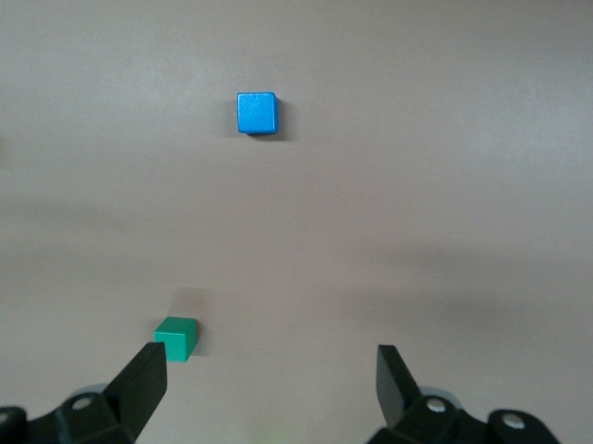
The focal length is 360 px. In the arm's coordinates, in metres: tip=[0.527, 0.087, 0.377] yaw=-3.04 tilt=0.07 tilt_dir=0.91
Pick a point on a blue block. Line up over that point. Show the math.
Blue block: pixel (257, 114)
Spot straight below the gripper: (302, 220)
Gap right in the picture: about -0.054 m
Gap up in the picture: about 0.148 m
Picture right, in the arm's axes = (cos(yaw), sin(yaw)) = (cos(-3.04), sin(-3.04)) = (-0.995, -0.101)
Picture up, in the arm's axes = (-sin(yaw), cos(yaw)) = (0.101, -0.995)
Move = gap right * picture right + gap up * picture up = -0.054 * (-0.995, -0.101) + 0.148 * (0.101, -0.995) = (0.069, -0.142) m
Target = tip + move = (0.527, 0.087) + (0.069, -0.142) = (0.596, -0.055) m
Distance to move = sqrt(0.069^2 + (-0.142)^2) = 0.158 m
Lined up before moving (within 0.02 m)? 0.158 >= 0.02, so no
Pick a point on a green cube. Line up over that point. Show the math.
Green cube: pixel (175, 338)
Spot straight below the gripper: (302, 220)
Gap right in the picture: about -0.193 m
Gap up in the picture: about -0.173 m
Picture right, in the arm's axes = (cos(yaw), sin(yaw)) = (cos(-3.04), sin(-3.04)) = (-0.995, -0.101)
Picture up, in the arm's axes = (-sin(yaw), cos(yaw)) = (0.101, -0.995)
Move = gap right * picture right + gap up * picture up = -0.193 * (-0.995, -0.101) + (-0.173) * (0.101, -0.995) = (0.175, 0.192) m
Target = tip + move = (0.527, 0.087) + (0.175, 0.192) = (0.702, 0.279) m
Distance to move = sqrt(0.175^2 + 0.192^2) = 0.260 m
Lined up before moving (within 0.02 m)? 0.260 >= 0.02, so no
